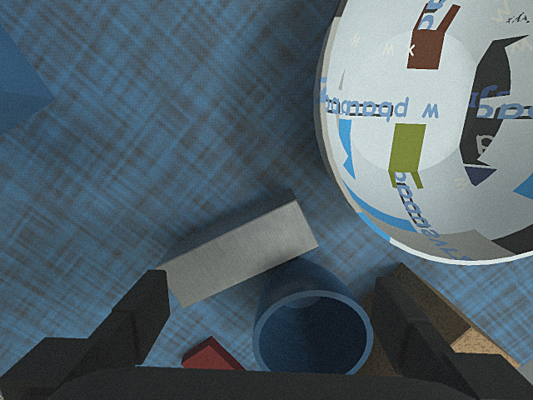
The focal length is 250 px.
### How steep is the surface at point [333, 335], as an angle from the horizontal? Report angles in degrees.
79

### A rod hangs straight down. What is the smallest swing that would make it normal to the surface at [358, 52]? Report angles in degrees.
46

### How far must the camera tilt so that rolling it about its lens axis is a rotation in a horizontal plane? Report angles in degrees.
15

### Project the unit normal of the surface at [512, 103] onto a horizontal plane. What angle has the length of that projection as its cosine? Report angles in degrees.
38

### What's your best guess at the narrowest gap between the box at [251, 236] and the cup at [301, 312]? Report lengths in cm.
0.8

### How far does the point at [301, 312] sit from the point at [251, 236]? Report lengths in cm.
9.8

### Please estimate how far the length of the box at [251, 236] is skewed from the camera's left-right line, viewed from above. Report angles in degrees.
27

